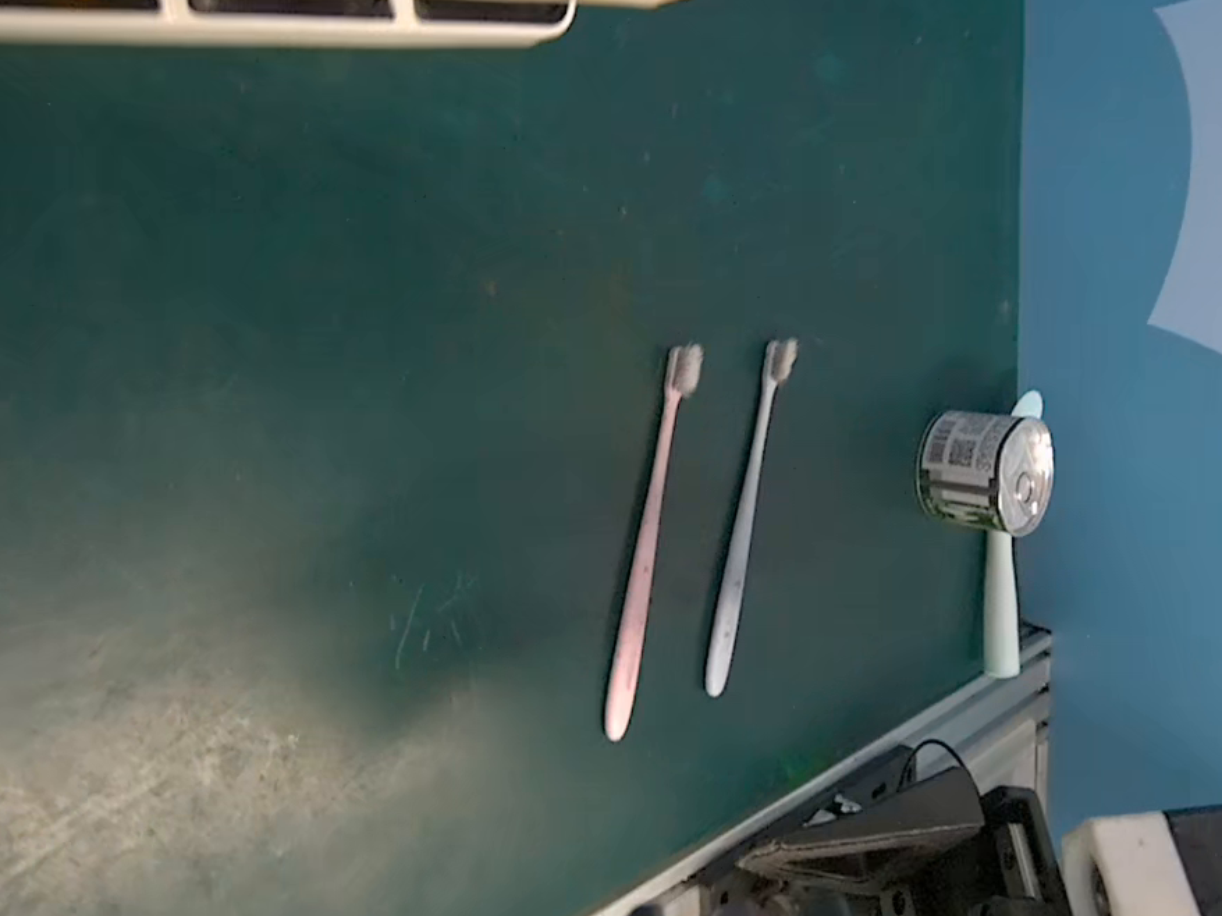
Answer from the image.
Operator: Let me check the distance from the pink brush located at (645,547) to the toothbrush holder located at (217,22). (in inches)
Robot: About 10.8 in
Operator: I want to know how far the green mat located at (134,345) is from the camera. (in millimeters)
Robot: About 303 mm
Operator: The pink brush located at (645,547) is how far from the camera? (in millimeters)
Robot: About 461 mm
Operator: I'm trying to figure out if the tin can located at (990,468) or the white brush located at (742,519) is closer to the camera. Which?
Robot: The white brush
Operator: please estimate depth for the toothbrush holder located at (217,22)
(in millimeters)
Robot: About 297 mm
